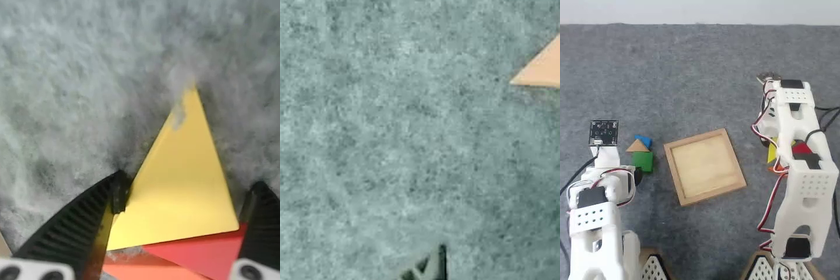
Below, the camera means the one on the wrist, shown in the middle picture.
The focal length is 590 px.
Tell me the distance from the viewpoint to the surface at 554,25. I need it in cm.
Maybe 14.1 centimetres.
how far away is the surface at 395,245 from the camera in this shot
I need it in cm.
Estimated at 14.3 centimetres.
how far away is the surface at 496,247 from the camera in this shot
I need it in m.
0.137 metres.
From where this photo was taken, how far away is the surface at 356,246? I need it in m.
Somewhere near 0.145 metres.
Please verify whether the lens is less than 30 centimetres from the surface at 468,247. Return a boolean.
true
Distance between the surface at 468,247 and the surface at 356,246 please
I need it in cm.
Roughly 2.7 centimetres in a straight line.
